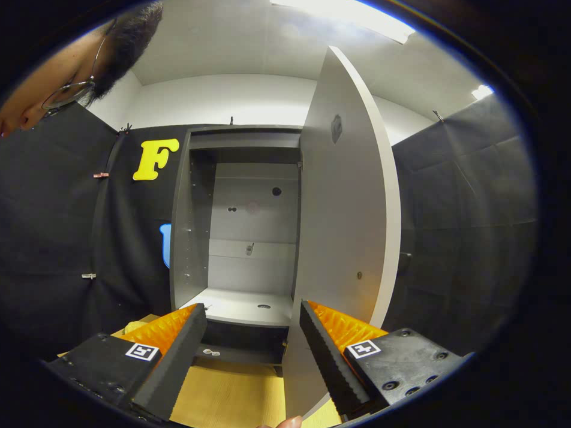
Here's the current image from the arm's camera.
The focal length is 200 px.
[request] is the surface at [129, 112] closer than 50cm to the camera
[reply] No
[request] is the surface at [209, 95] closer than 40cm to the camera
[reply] No
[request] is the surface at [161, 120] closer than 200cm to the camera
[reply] Yes
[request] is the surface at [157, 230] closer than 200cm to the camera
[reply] Yes
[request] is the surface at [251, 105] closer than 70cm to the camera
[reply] No
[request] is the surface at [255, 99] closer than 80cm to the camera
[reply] No
